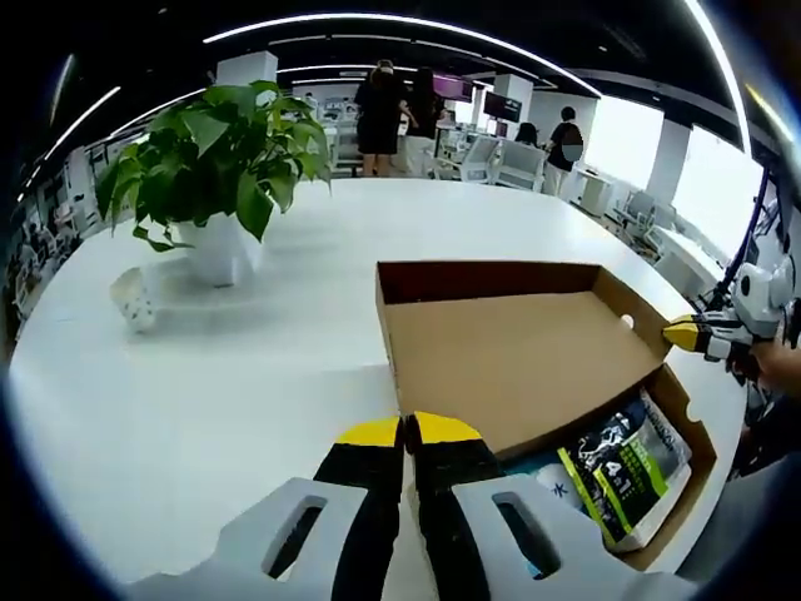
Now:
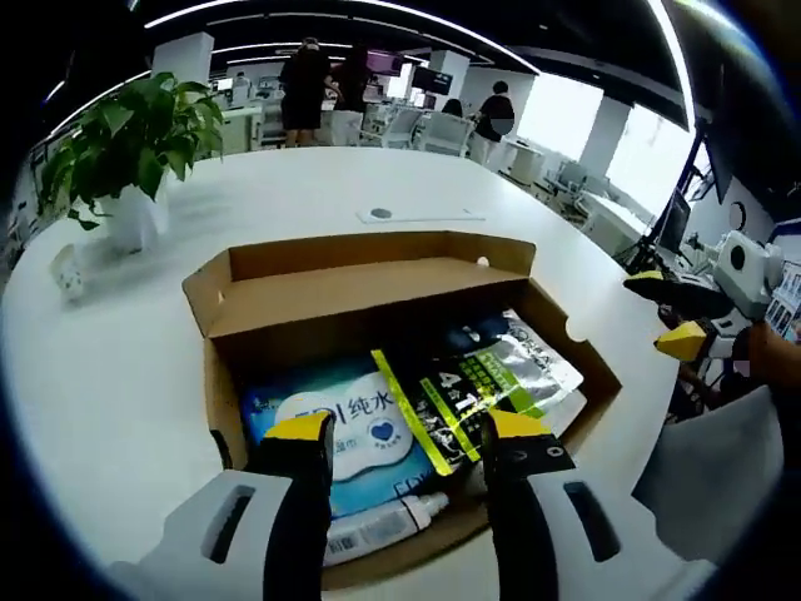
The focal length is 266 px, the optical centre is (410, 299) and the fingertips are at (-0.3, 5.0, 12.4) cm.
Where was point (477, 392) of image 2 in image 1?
[632, 477]
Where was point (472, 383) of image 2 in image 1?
[628, 469]
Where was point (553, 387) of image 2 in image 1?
[676, 465]
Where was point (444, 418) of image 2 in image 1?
[612, 502]
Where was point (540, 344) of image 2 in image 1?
[666, 426]
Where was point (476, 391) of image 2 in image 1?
[631, 476]
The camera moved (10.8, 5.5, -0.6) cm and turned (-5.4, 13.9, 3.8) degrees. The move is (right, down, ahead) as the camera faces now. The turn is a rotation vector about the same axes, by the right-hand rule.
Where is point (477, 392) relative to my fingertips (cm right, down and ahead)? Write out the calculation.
Match in image 1: (632, 477)
Lens distortion: too large to triangulate
Estimated depth ≈ 18.1 cm
Right of the camera ≈ 4.9 cm
Down from the camera ≈ 6.8 cm
Offset = (right, down, depth) - fingertips = (4.9, 6.8, 18.1) - (-0.3, 5.0, 12.4) = (5.2, 1.8, 5.7) cm
Between the fingers? no
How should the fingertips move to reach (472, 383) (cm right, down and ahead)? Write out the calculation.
Match in image 1: (628, 469)
Lens distortion: too large to triangulate
Estimated depth ≈ 18.7 cm
Right of the camera ≈ 4.6 cm
Down from the camera ≈ 6.3 cm
Offset = (right, down, depth) - fingertips = (4.6, 6.3, 18.7) - (-0.3, 5.0, 12.4) = (4.9, 1.3, 6.3) cm
Between the fingers? no
